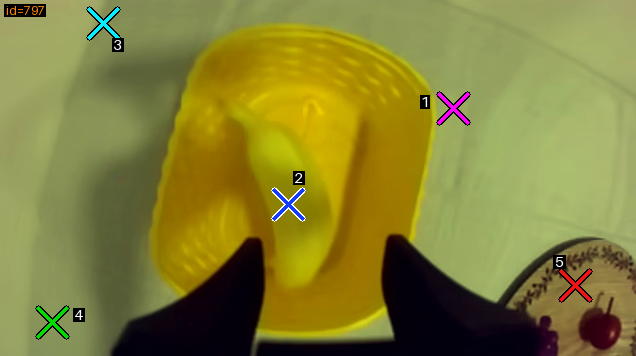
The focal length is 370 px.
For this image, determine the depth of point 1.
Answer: Roughly 38.6 centimeters.
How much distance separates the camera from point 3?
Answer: Roughly 38.0 centimeters.
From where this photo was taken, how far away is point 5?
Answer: Roughly 37.0 centimeters.
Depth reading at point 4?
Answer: Roughly 35.2 centimeters.
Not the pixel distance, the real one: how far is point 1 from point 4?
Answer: Roughly 56.1 centimeters.
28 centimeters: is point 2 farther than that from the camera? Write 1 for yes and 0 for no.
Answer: 1
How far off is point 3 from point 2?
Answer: Roughly 33.5 centimeters.
